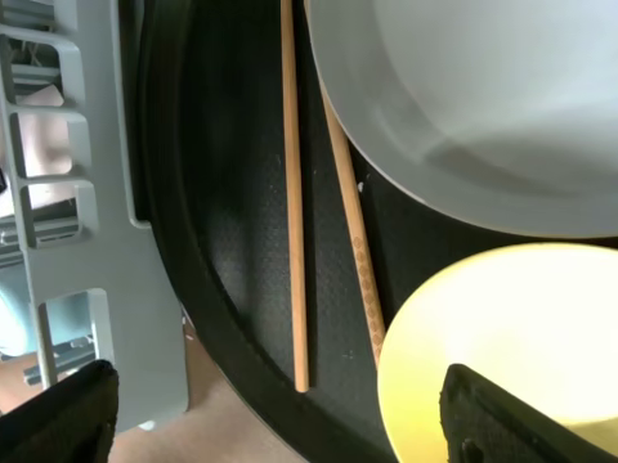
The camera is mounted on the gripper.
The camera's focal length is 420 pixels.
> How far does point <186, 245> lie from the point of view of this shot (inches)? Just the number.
11.1
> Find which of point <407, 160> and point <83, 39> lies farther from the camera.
point <83, 39>
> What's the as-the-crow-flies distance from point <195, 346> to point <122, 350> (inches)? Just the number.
2.1
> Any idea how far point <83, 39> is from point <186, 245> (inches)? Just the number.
5.5
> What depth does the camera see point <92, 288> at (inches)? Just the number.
10.2
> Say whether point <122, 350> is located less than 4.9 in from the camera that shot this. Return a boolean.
False
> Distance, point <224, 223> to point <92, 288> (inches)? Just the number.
3.8
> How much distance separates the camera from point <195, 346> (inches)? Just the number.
12.4
